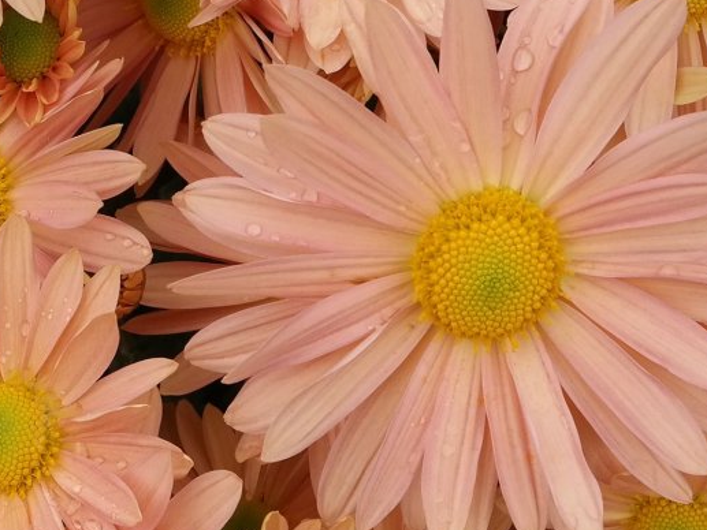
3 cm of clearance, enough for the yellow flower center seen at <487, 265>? Yes.
